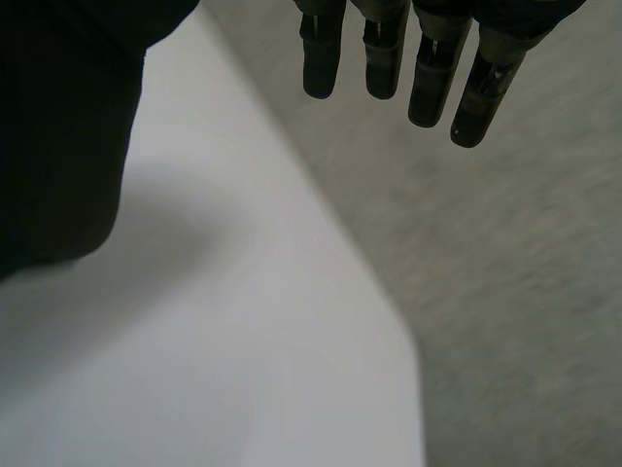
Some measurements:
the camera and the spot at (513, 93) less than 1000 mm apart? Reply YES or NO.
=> YES.
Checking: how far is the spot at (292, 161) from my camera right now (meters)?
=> The camera is 0.546 m from the spot at (292, 161).
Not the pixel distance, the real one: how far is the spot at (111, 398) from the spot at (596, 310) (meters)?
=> Roughly 0.662 m in a straight line.
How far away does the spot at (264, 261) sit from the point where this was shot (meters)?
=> Close to 0.341 m.
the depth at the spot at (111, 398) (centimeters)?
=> Depth: 16.9 cm.
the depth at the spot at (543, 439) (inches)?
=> Its depth is about 26.4 in.
